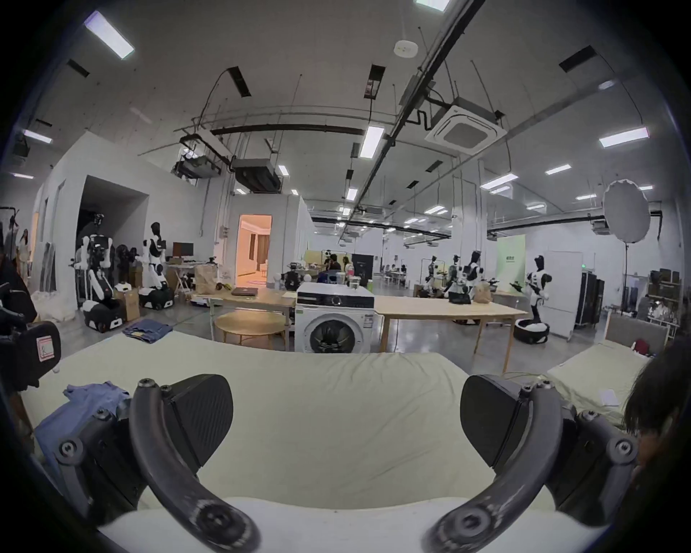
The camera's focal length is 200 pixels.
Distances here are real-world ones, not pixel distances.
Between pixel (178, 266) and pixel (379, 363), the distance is 456 cm.
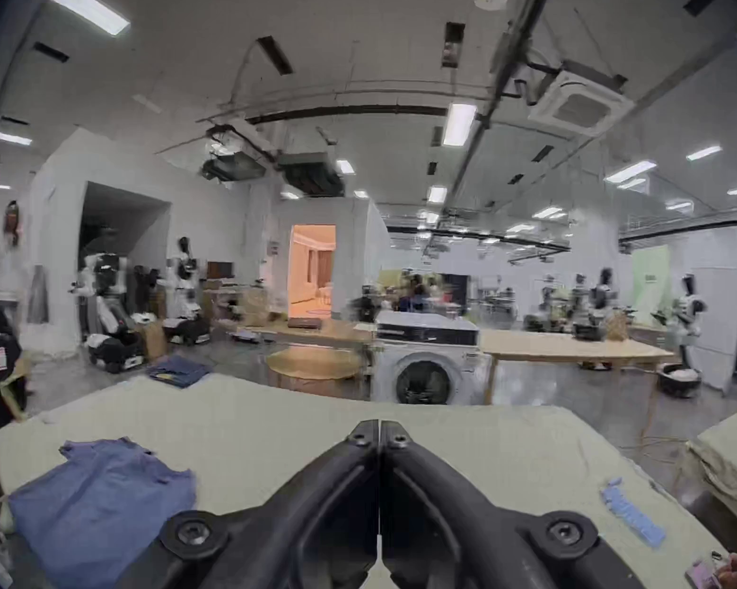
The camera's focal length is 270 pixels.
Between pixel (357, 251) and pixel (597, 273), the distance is 579 cm.
